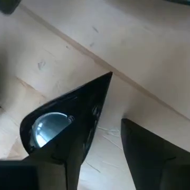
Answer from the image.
Q: how far r the fingers from the teardrop plate at (55, 125)
Measure in cm.
A: 2.9
